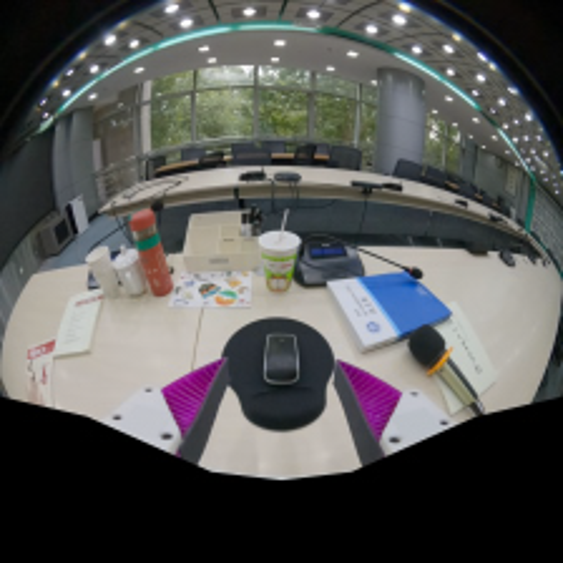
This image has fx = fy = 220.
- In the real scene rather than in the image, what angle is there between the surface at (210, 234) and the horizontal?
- Approximately 29°
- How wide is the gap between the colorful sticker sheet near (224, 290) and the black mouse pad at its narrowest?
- Approximately 2.6 inches
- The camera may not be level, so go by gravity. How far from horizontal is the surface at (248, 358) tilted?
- Approximately 2°
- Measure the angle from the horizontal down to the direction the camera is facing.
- Approximately 38°
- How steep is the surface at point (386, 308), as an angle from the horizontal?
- Approximately 1°
